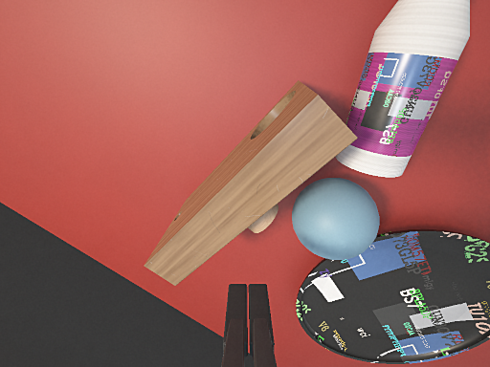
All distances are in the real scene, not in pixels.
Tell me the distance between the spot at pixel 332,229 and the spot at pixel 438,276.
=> roughly 18 centimeters
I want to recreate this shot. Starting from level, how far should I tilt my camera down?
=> roughly 61 deg
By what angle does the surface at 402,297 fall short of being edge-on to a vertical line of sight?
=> roughly 90 deg
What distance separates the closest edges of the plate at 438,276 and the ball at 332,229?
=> roughly 2 centimeters
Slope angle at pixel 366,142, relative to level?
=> roughly 38 deg
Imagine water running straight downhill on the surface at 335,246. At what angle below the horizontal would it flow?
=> roughly 9 deg
